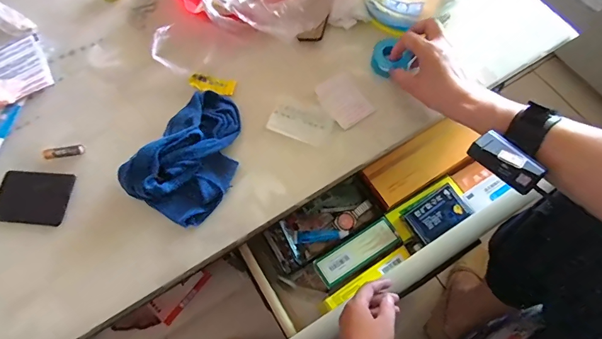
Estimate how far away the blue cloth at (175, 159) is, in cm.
45.4
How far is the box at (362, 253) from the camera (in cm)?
61.4
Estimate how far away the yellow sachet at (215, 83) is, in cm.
51.3
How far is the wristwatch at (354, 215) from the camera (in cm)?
65.0
